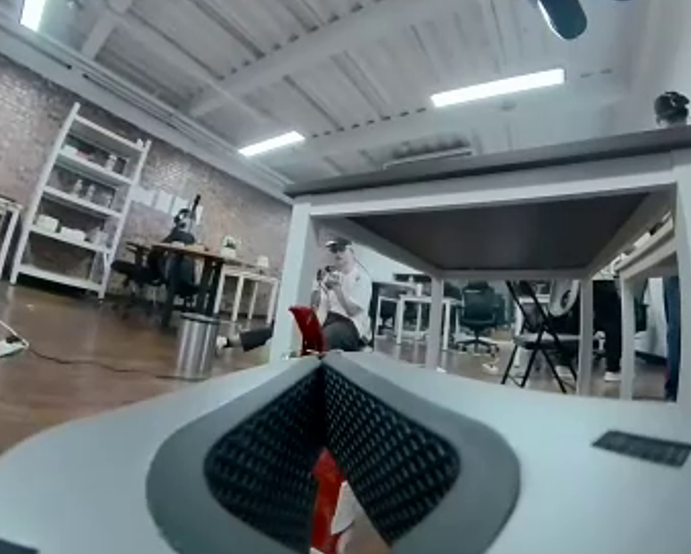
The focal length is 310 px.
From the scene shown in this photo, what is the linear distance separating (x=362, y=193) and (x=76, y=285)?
3458mm

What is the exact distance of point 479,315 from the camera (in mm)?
4923

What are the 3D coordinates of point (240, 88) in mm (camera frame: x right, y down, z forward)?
(-1208, -2109, 2936)

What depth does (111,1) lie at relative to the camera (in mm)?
1521

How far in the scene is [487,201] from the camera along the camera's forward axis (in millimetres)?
456

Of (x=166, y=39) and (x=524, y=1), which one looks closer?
(x=524, y=1)

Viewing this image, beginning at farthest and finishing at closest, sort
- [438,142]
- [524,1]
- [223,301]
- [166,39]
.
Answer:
[223,301] > [438,142] > [166,39] > [524,1]

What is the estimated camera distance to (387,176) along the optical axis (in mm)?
544

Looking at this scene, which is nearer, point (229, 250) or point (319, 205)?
point (319, 205)

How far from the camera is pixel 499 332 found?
17.625 feet

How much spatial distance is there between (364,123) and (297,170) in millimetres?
1872

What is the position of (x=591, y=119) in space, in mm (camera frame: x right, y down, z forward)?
(3320, -1863, 3122)

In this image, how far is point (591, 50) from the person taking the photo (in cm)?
204.9

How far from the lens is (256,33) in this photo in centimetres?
237.6

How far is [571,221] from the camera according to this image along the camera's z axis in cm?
63.4

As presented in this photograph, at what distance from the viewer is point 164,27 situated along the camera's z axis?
2.225 m

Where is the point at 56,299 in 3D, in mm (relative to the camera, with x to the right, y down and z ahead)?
(-2581, 357, 2188)

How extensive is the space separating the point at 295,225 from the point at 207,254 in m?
1.963

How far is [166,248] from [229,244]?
1.783 ft

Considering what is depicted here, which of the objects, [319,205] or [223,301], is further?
[223,301]

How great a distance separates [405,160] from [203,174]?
3.300 metres

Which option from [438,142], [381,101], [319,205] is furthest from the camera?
[438,142]

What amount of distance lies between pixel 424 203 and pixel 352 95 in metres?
3.505
